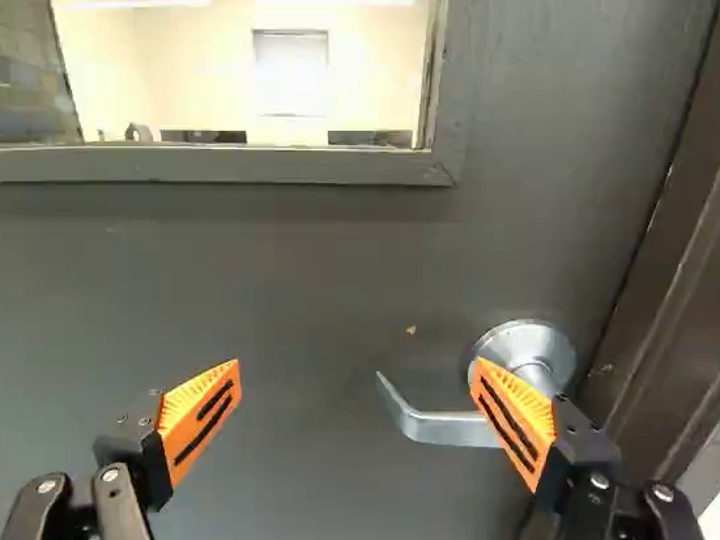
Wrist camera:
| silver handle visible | Y |
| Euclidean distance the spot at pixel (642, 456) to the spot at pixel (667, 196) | 185 mm |
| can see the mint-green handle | N |
